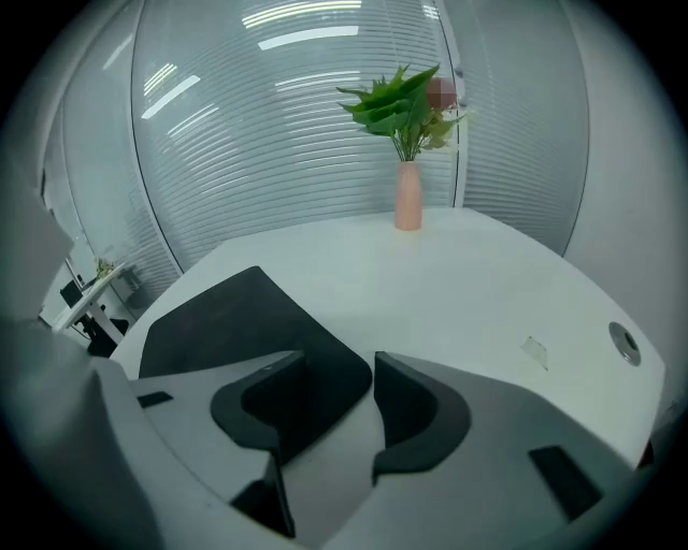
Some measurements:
Estimate how far from the lens the desk seen at 461,280 is. In cm, please. Answer in JSON.
=> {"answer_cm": 19.4}
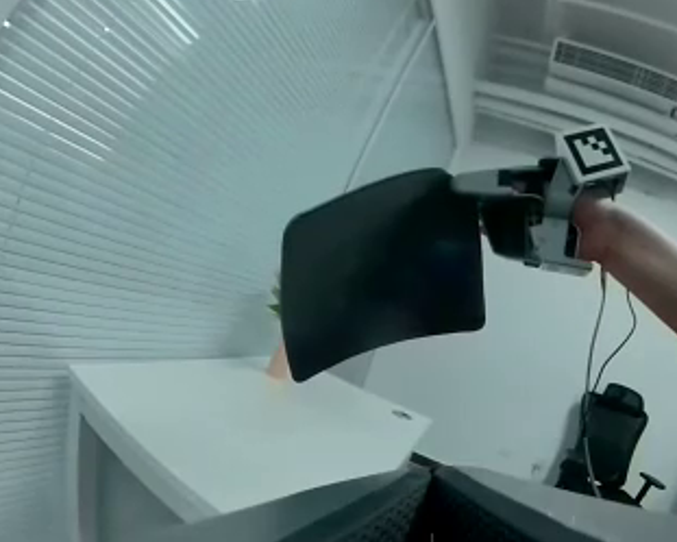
Estimate how far from the lens the white bench seen at 229,436 is. In cm, please. Answer in JSON.
=> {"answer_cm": 61.3}
